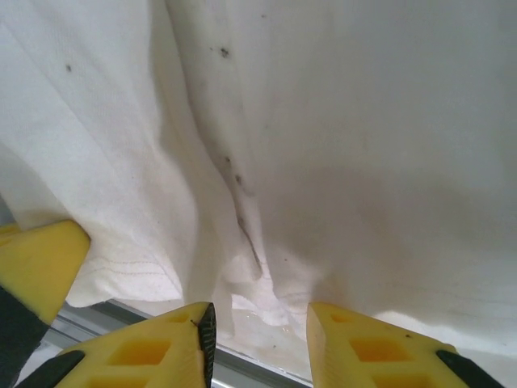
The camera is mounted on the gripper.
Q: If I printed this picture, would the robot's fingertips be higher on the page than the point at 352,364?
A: Yes.
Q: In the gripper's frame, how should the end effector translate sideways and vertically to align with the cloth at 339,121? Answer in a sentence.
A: The in-plane displacement from the gripper axis to the cloth at 339,121 amounts to 19 millimeters right and 56 millimeters up.
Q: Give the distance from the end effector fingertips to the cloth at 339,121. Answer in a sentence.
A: The gap from the gripper tips to the cloth at 339,121 is around 59 millimeters.
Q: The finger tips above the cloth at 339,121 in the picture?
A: No.
